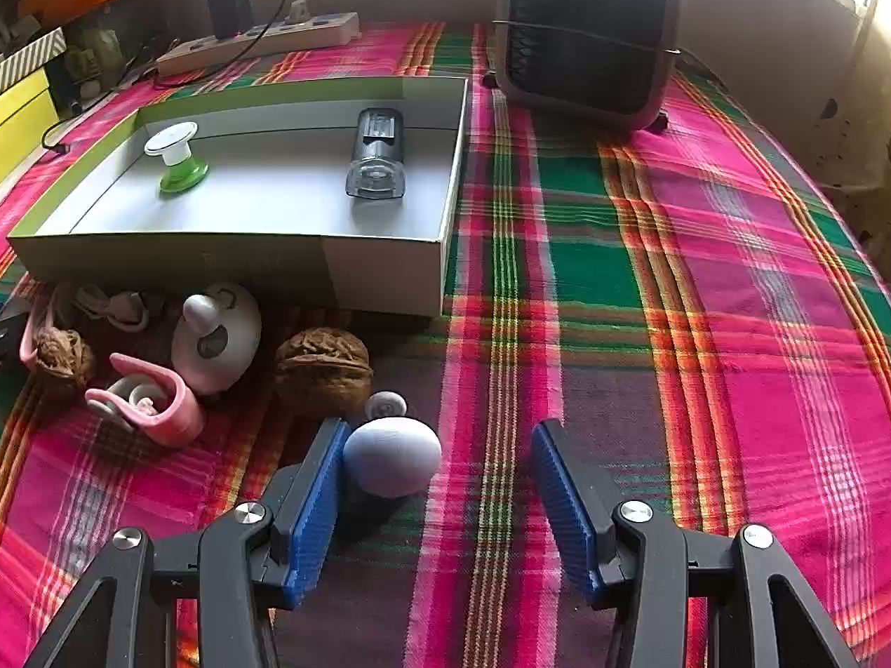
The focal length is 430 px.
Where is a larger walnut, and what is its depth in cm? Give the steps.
Position in the image: (323, 370)
Opposite edges: (274, 371), (373, 374)
Span in the image = sqrt((373 - 274)^2 + (374 - 371)^2) = 99 px
Real span ≈ 2.9 cm
Depth = focal length * real span / span in the image = 430 * 2.9 / 99 = 12.6 cm
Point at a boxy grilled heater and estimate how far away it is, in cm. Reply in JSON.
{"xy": [588, 25], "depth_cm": 19.9}
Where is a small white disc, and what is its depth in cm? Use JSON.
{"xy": [386, 405], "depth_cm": 12.0}
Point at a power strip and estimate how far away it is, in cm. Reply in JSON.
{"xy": [262, 42], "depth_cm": 37.8}
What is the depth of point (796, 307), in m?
0.16
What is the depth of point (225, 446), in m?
0.12
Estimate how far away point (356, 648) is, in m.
0.09
